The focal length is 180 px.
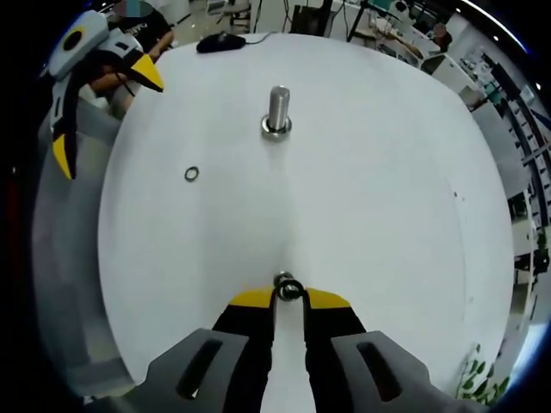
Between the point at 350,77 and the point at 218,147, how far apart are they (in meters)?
0.28

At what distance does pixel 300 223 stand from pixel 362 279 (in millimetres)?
91

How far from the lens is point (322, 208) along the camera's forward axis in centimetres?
18.8

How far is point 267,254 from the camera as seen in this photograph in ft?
0.56

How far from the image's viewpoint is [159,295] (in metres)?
0.15

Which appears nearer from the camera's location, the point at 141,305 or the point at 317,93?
the point at 141,305

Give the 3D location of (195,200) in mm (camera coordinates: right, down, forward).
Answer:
(-92, -11, 177)

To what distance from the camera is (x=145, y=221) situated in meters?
0.17

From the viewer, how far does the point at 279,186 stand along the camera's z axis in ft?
0.62

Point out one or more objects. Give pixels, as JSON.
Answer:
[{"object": "small bolt", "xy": [284, 280]}]

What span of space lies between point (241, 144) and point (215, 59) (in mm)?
238

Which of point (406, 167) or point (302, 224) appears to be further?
point (406, 167)

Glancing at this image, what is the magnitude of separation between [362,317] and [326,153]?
0.19m

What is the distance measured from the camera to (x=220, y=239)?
0.17m

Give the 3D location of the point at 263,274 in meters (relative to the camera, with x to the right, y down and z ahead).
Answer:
(-0.018, 0.061, 0.165)

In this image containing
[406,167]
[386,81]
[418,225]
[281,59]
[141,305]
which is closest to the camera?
[141,305]

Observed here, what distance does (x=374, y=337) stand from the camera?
0.05 m

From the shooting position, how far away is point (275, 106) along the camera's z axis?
0.16 meters
